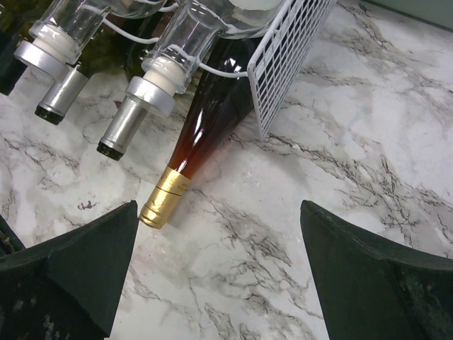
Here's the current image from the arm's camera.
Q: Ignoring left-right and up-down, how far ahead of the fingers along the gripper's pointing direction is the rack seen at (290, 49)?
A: 0.162 m
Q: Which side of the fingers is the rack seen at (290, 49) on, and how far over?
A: 0.062 m to the right
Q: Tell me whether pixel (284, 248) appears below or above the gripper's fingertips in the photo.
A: below
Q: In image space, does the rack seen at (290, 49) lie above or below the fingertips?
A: above
